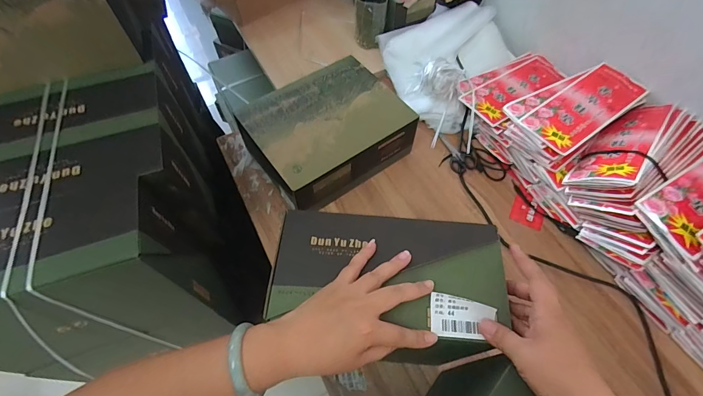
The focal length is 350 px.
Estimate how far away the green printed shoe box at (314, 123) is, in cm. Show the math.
Opposite edges: (263, 170), (393, 90)
Physical span: about 35.2 cm
Span in pixels = sqrt((393 - 263)^2 + (170 - 90)^2) = 153 px
Depth = focal length * physical span / span in pixels = 350 * 35.2 / 153 = 80.5 cm
